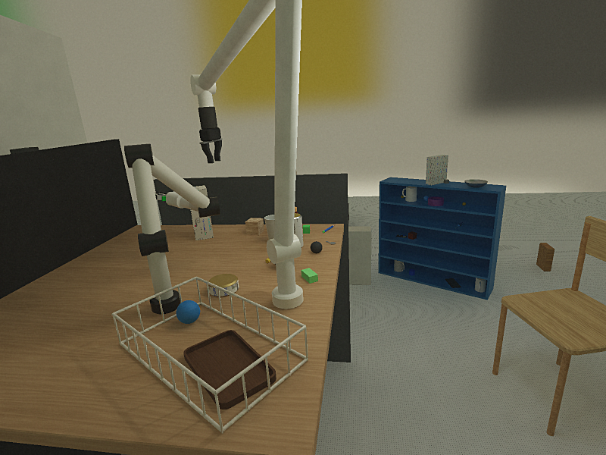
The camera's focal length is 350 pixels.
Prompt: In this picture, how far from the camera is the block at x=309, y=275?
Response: Approximately 104.0 cm.

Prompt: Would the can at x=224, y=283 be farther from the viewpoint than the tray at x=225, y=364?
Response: Yes.

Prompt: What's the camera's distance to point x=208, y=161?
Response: Approximately 126.0 cm.

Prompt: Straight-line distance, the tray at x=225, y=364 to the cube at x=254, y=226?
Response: Approximately 79.0 cm.

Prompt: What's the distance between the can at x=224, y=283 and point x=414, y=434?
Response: Approximately 122.1 cm.

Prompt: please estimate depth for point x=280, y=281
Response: Approximately 90.9 cm.

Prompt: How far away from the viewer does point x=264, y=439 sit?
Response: Approximately 55.7 cm.

